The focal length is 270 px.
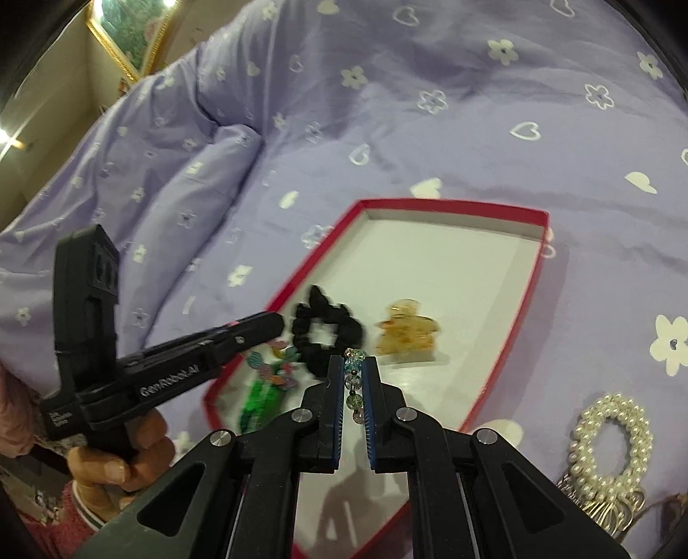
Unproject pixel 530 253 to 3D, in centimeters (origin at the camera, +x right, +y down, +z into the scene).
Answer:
(14.0, -3.2, 16.9)

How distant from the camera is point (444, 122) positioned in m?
0.28

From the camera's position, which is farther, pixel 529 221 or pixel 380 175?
pixel 380 175

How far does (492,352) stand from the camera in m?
0.15

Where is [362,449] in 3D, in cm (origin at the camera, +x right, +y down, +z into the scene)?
(0.9, 10.2, 15.3)

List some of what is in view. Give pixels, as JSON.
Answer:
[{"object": "crystal bead bracelet", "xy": [355, 379]}, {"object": "pearl scrunchie", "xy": [611, 439]}]

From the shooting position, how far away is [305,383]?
20.7 cm

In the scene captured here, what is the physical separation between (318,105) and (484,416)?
0.51 meters

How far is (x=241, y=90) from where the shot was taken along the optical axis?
466 millimetres

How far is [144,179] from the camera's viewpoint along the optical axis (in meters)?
0.54

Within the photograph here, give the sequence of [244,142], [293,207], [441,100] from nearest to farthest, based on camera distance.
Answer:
[441,100] → [293,207] → [244,142]

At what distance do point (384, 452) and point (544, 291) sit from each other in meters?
0.16

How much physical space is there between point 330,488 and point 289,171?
508mm

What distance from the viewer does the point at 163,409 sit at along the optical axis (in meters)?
0.28

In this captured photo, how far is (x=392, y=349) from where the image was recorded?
6.83 inches

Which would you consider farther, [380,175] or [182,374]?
[380,175]

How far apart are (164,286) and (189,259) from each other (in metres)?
0.09

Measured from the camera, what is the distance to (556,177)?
17.1 cm
